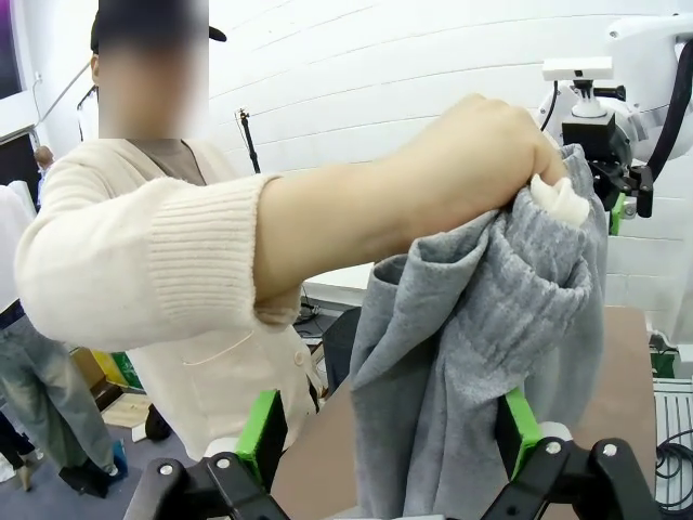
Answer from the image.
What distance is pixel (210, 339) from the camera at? About 56.9 centimeters from the camera.
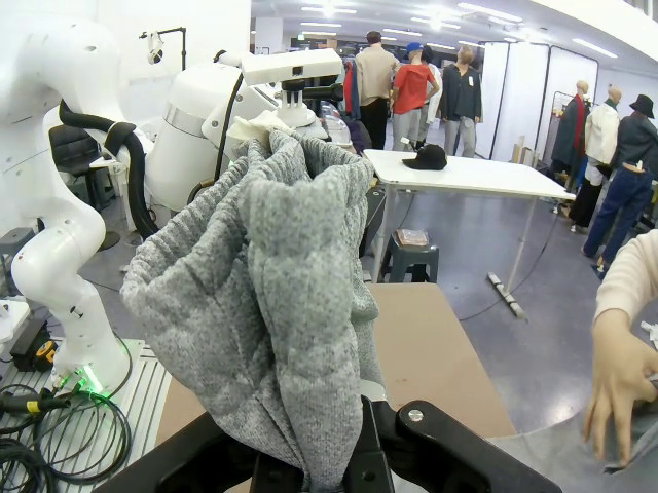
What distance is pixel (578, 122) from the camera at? About 320.0 centimeters from the camera.
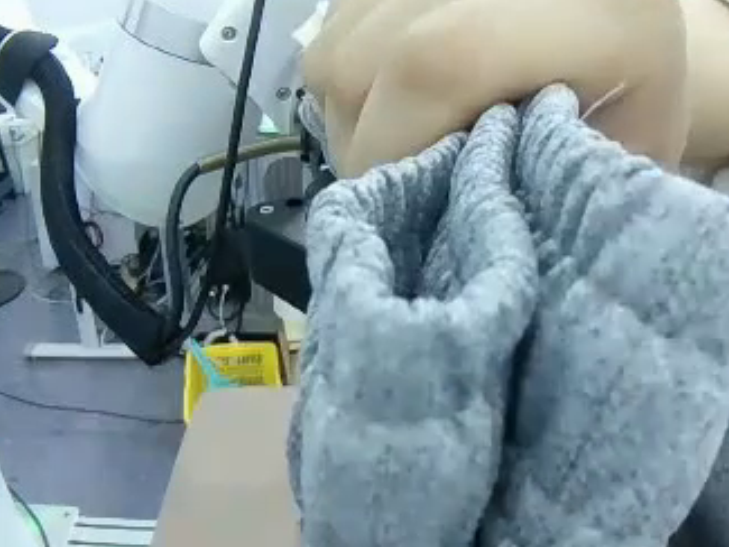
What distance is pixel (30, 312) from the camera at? About 286.0 centimeters from the camera.
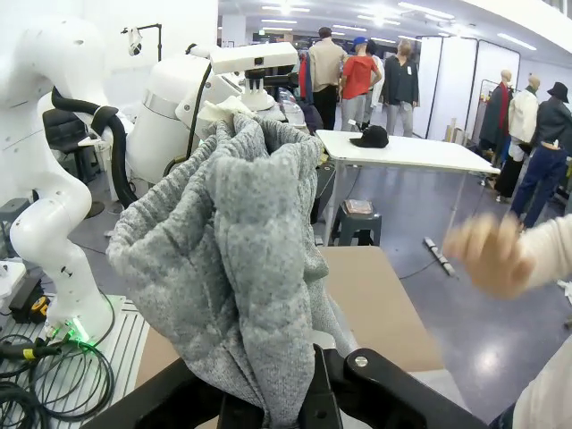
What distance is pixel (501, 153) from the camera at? About 342.1 centimeters from the camera.
